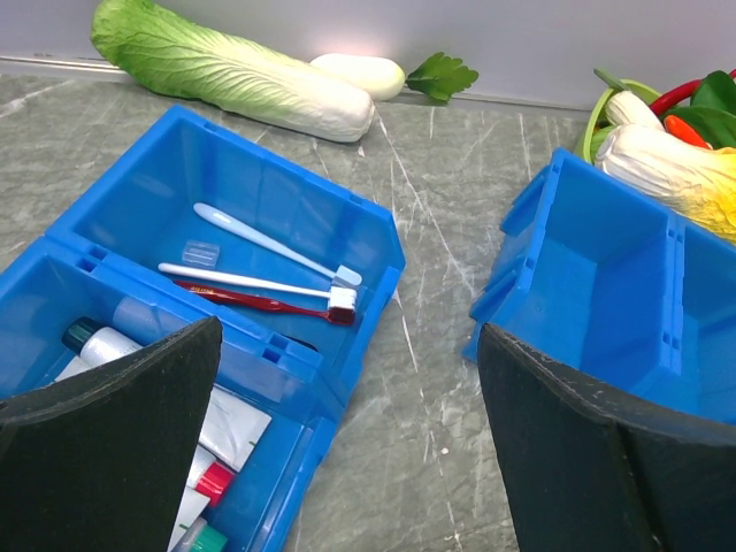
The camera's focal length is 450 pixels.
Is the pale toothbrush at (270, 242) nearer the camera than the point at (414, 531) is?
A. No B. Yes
A
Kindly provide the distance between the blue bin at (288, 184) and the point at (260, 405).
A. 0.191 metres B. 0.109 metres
A
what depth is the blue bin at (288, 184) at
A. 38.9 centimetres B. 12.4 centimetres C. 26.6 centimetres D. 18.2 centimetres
A
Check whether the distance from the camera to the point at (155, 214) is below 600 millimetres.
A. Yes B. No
A
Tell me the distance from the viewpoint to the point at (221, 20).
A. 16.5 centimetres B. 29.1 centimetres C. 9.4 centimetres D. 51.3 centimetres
D
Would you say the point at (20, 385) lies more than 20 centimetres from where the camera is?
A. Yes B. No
A
